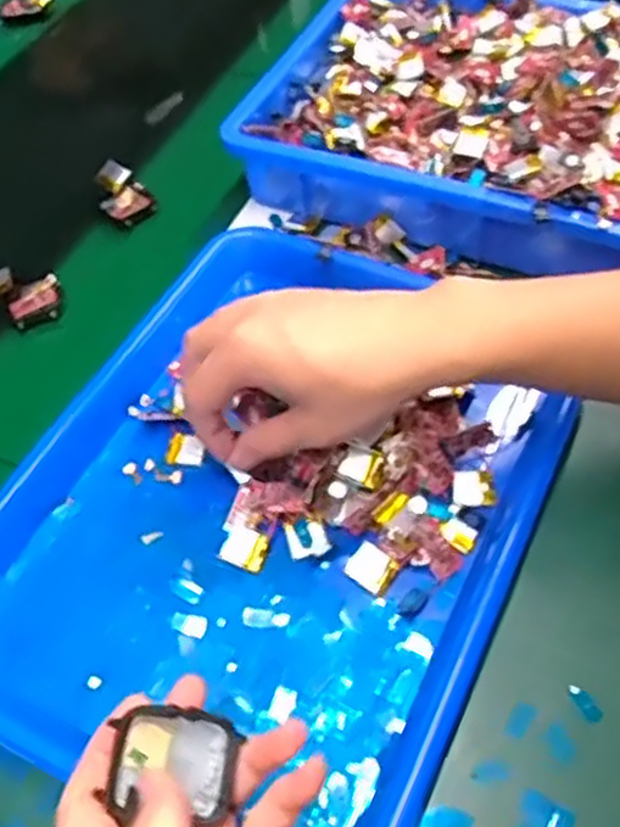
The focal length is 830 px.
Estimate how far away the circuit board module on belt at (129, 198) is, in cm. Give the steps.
Edge pixels: (103, 164), (149, 216)
True span ~ 5.2 cm
Apparent span = sqrt((149 - 103)**2 + (216 - 164)**2) = 69 px
Distance from the camera = focal length * true span / apparent span = 830 * 5.2 / 69 = 62.6 cm
